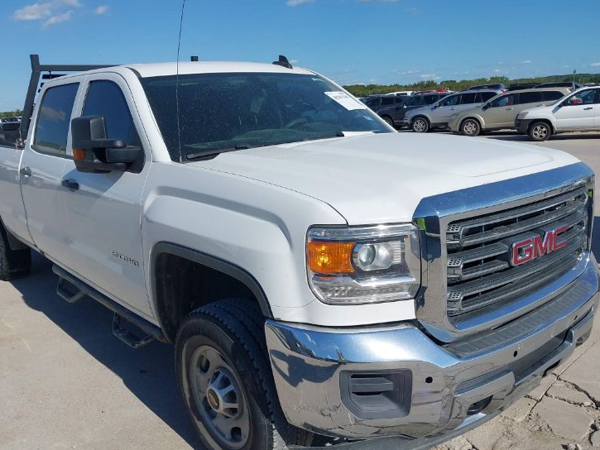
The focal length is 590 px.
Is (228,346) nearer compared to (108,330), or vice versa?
(228,346)

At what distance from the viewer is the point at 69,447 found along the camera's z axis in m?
3.29

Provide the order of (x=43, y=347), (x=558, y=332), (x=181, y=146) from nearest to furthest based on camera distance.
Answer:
1. (x=558, y=332)
2. (x=181, y=146)
3. (x=43, y=347)

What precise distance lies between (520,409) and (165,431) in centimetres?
209

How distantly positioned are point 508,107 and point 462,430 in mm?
20491

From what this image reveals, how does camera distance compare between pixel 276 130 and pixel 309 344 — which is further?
pixel 276 130

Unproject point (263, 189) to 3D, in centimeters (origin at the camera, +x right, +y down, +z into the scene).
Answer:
(-16, -15, 251)

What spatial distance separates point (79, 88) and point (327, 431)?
3.06m

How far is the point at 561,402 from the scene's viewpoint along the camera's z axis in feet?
11.5

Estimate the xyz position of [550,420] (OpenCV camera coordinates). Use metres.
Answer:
(1.42, 1.11, 3.33)

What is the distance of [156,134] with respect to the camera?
3253mm

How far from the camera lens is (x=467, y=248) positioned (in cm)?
242

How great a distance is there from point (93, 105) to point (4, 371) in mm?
2071

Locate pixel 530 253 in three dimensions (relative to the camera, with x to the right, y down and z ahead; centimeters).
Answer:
(103, 13, 263)

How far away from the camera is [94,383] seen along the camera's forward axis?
13.2 ft

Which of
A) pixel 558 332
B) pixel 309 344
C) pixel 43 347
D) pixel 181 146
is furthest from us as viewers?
pixel 43 347

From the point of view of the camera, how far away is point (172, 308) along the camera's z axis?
127 inches

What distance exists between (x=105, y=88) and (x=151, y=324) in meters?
1.58

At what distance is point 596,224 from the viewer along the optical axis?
7.45 metres

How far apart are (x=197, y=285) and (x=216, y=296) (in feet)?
0.41

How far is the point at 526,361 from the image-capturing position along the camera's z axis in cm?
267

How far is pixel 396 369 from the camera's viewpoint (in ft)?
7.19

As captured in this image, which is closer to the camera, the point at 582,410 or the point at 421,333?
the point at 421,333
